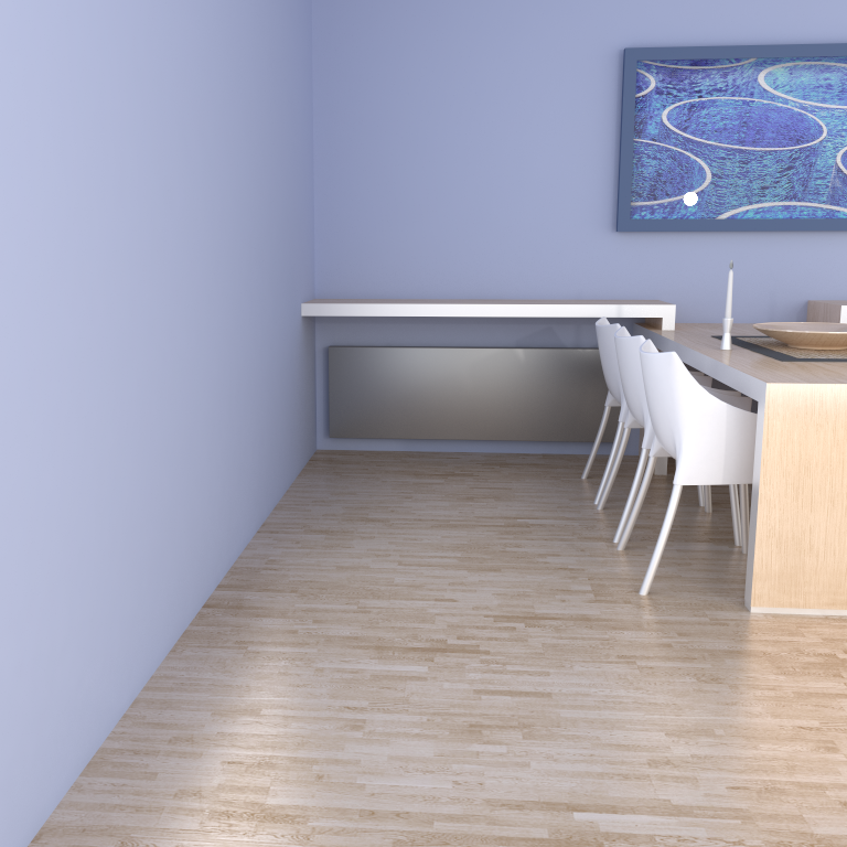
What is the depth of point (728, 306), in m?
3.791
